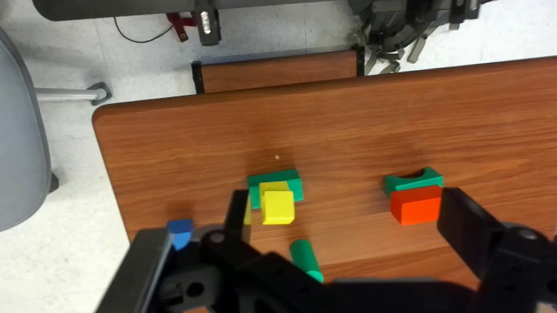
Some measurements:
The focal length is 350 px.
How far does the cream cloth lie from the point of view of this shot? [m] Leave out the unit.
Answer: No cream cloth in this image
